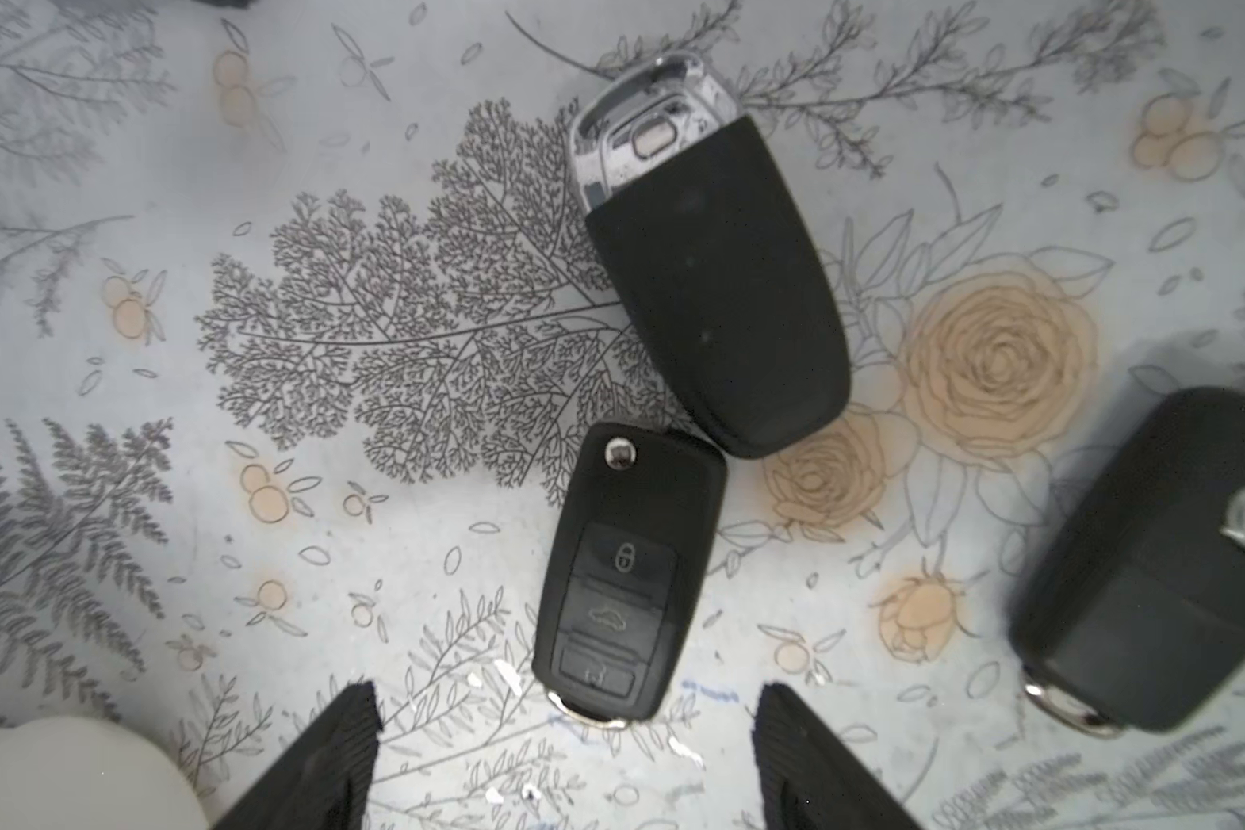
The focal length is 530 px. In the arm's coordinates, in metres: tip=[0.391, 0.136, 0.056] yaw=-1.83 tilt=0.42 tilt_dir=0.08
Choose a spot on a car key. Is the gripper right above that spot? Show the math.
Car key: pixel (627, 569)
Where the gripper would land: (585, 644)
Gap right in the image ≈ 0.009 m
Gap up in the image ≈ 0.017 m
Image right, in the arm's axes = (cos(yaw), sin(yaw)) = (cos(-1.83), sin(-1.83)) = (-0.256, -0.967)
Image up, in the arm's axes = (-sin(yaw), cos(yaw)) = (0.967, -0.256)
Move = gap right × image right + gap up × image up = 0.009 × (-0.256, -0.967) + 0.017 × (0.967, -0.256) = (0.014, -0.013) m
Goal = tip + move = (0.391, 0.136) + (0.014, -0.013) = (0.405, 0.123) m
Distance to move = √(0.014² + (-0.013)²) = 0.019 m
Lined up (within 0.02 m)? 0.019 < 0.02, so yes
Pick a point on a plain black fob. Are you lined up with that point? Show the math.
Plain black fob: pixel (718, 288)
Where the gripper would land: (585, 644)
Gap right in the image ≈ 0.027 m
Gap up in the image ≈ 0.073 m
Image right, in the arm's axes = (cos(yaw), sin(yaw)) = (cos(-1.83), sin(-1.83)) = (-0.256, -0.967)
Image up, in the arm's axes = (-sin(yaw), cos(yaw)) = (0.967, -0.256)
Move = gap right × image right + gap up × image up = 0.027 × (-0.256, -0.967) + 0.073 × (0.967, -0.256) = (0.064, -0.045) m
Goal = tip + move = (0.391, 0.136) + (0.064, -0.045) = (0.455, 0.091) m
Distance to move = √(0.064² + (-0.045)²) = 0.078 m
Lined up (within 0.02 m)? 0.078 ≥ 0.02, so no
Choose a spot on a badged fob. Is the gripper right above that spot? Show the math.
Badged fob: pixel (1171, 569)
Where the gripper would land: (585, 644)
Gap right in the image ≈ 0.114 m
Gap up in the image ≈ 0.022 m
Image right, in the arm's axes = (cos(yaw), sin(yaw)) = (cos(-1.83), sin(-1.83)) = (-0.256, -0.967)
Image up, in the arm's axes = (-sin(yaw), cos(yaw)) = (0.967, -0.256)
Move = gap right × image right + gap up × image up = 0.114 × (-0.256, -0.967) + 0.022 × (0.967, -0.256) = (-0.008, -0.116) m
Goal = tip + move = (0.391, 0.136) + (-0.008, -0.116) = (0.383, 0.020) m
Distance to move = √((-0.008)² + (-0.116)²) = 0.116 m
Lined up (within 0.02 m)? 0.116 ≥ 0.02, so no
